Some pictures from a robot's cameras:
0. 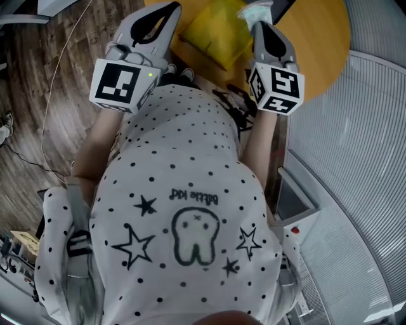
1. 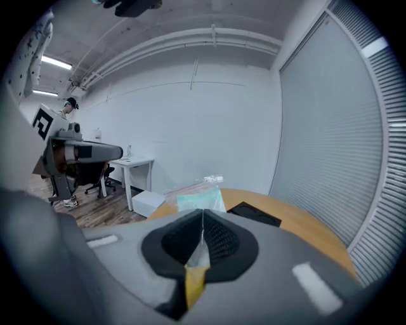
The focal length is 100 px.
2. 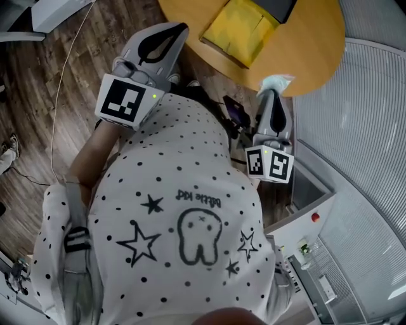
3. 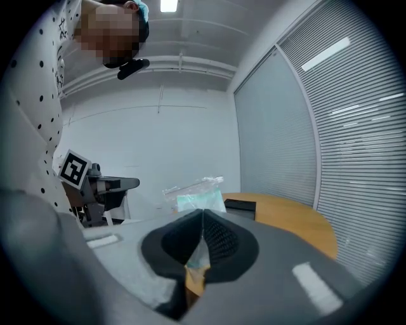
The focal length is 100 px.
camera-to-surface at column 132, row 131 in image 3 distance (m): 1.37
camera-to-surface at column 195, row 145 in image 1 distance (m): 1.46
